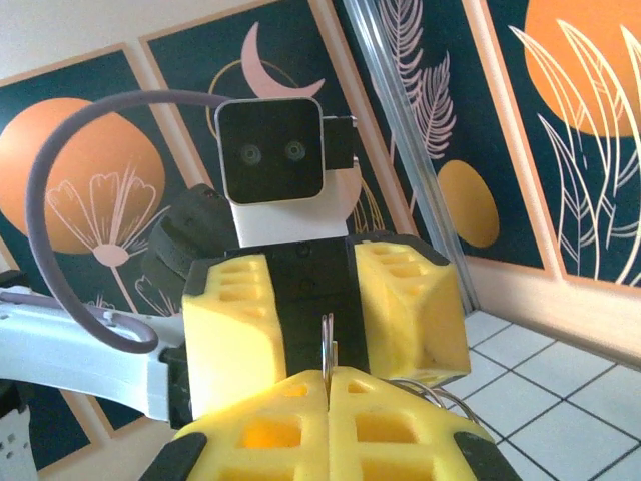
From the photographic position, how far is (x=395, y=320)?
11.1 cm

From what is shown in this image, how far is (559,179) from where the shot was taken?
0.538 meters

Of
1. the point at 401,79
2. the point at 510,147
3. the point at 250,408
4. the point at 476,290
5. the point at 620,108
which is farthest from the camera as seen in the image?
the point at 476,290

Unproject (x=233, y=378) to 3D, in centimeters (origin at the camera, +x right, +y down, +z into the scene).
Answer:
(-2.1, 3.2, 9.4)

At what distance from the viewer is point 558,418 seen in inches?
19.67

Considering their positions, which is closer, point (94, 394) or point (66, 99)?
point (94, 394)

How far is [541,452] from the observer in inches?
18.30

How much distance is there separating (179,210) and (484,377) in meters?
0.573

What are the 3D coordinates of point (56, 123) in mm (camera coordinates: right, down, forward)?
(-443, -203, 658)

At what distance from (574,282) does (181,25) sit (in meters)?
0.777

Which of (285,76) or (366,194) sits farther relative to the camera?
(366,194)

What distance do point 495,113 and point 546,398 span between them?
41.4 cm

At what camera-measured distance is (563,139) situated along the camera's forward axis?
0.505 meters

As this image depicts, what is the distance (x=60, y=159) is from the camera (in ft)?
2.179

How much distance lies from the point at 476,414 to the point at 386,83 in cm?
60.8

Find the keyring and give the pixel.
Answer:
(328, 346)

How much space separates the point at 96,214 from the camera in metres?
0.687

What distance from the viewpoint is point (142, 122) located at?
0.693 meters
